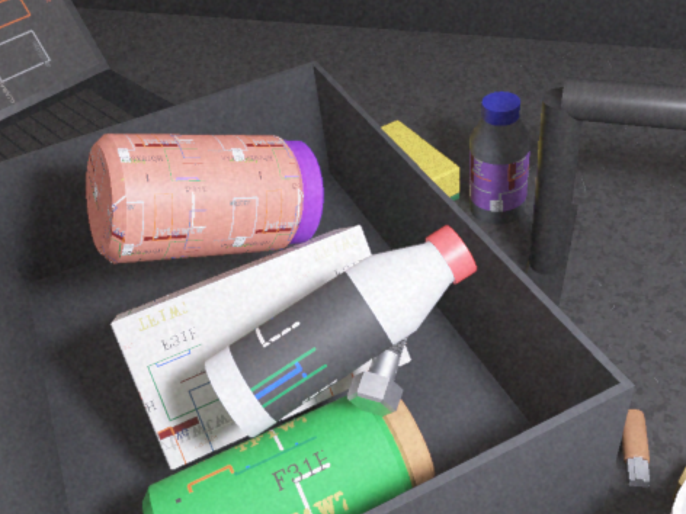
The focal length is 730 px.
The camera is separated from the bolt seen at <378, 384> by 39cm.
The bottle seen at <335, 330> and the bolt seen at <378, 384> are 4cm apart.
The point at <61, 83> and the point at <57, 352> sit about 43cm from each other.
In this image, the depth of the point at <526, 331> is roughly 43cm.
